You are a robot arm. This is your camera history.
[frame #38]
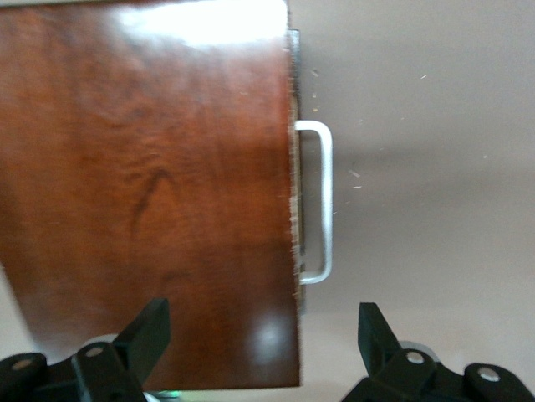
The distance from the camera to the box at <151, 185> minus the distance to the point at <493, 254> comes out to -0.251 meters.
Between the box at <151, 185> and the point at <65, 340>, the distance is 0.187 meters.
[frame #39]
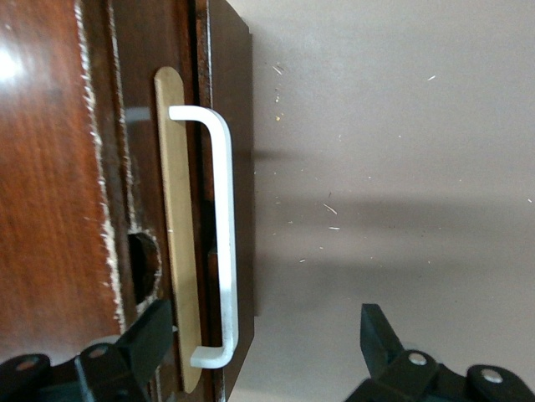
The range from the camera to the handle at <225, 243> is 0.196 meters.
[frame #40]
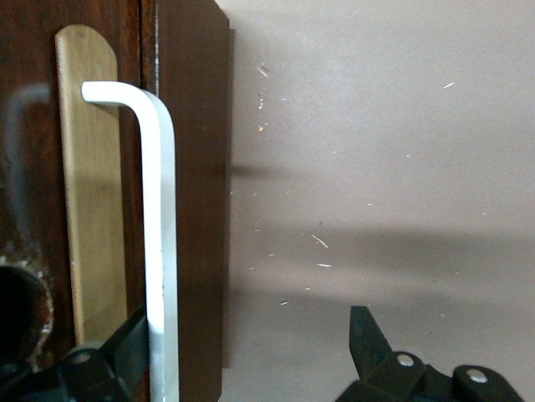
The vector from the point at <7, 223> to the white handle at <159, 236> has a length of 0.049 meters.
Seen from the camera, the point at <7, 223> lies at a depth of 0.106 meters.
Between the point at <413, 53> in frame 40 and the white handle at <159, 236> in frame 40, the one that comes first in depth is the white handle at <159, 236> in frame 40.
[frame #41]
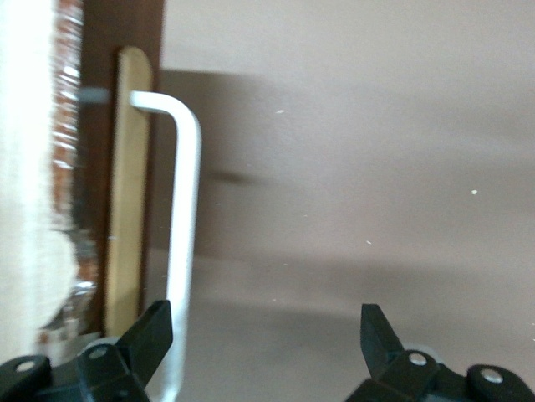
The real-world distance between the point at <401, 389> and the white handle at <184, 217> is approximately 0.117 meters.
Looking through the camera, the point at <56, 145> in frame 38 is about 0.240 meters away.
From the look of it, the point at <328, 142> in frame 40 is 0.259 meters from the camera.
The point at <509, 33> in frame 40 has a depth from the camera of 0.220 meters.
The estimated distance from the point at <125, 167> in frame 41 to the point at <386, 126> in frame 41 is 0.229 meters.
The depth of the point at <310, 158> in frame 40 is 0.264 meters.
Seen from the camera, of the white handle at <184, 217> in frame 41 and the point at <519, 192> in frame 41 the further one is the point at <519, 192> in frame 41.
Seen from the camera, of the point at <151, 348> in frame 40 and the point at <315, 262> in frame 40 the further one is the point at <315, 262> in frame 40.
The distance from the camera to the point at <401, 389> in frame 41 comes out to 0.089 meters.
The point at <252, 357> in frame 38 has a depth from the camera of 0.311 meters.
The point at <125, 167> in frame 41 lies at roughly 0.151 meters from the camera.
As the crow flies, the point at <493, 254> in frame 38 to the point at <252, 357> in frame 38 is 0.417 meters.
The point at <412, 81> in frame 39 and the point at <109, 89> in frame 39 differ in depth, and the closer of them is the point at <109, 89> in frame 39.
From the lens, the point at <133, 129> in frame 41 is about 0.154 meters away.
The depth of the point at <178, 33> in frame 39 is 0.188 meters.
